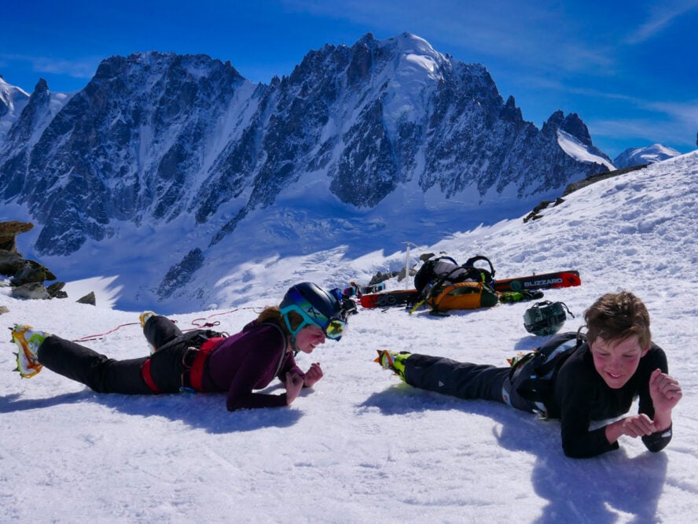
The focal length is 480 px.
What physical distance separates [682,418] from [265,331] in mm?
2924

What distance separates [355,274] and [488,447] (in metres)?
69.6

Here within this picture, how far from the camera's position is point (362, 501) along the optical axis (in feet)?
7.68

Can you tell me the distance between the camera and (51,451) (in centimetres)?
299

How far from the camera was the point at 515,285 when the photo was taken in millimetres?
9828

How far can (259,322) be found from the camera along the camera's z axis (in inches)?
157

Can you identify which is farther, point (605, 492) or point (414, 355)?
point (414, 355)

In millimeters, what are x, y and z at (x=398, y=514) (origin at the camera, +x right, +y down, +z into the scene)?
(229, 1159, 2221)

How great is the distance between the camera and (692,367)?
407 cm

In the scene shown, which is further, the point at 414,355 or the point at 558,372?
the point at 414,355

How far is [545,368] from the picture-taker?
10.1ft

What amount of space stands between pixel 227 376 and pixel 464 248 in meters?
16.1

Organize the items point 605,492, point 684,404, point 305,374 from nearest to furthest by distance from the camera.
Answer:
point 605,492 < point 684,404 < point 305,374

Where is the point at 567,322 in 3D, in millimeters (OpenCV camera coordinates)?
(2945, 822, 6539)

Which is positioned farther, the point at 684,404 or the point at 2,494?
the point at 684,404

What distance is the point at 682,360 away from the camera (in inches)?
168

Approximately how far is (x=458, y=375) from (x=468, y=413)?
42cm

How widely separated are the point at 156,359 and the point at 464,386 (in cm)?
263

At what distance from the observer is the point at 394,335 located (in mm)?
6699

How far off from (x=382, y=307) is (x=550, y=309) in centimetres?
452

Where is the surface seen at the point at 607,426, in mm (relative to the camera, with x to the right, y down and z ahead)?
(1366, 864, 2555)

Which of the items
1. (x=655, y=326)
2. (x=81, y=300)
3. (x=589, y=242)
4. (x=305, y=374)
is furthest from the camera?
(x=81, y=300)

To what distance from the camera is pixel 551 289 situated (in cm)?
953
